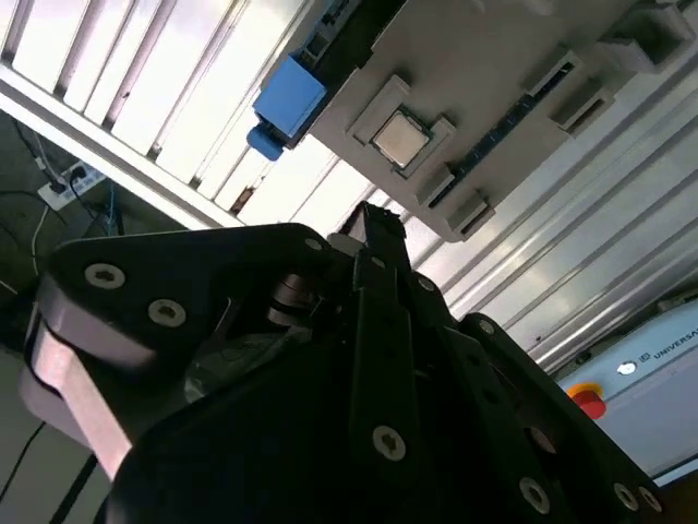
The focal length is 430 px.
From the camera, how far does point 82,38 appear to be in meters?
0.32

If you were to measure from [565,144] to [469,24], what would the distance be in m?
0.12

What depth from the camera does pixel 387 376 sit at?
7.7cm

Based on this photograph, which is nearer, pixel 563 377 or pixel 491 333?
pixel 491 333

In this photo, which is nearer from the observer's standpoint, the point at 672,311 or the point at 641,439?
the point at 672,311

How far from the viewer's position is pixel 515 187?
354 mm

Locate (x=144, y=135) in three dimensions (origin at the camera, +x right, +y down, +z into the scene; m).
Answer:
(-0.165, -0.101, 0.350)

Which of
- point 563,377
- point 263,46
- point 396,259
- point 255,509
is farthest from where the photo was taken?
point 563,377

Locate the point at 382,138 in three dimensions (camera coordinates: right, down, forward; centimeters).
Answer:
(2.7, -9.3, 33.0)

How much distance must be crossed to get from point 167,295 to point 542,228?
36.8cm

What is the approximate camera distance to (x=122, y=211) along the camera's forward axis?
1.28m

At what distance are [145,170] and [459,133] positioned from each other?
260 millimetres

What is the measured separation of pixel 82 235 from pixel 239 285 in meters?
1.45

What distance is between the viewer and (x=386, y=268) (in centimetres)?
12.4

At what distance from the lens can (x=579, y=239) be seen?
38.5 cm

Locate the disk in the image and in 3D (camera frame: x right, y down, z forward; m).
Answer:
[289,97], at (-0.024, -0.067, 0.179)

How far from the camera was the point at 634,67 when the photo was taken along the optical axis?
28.7 centimetres

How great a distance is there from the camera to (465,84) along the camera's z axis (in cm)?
31.5
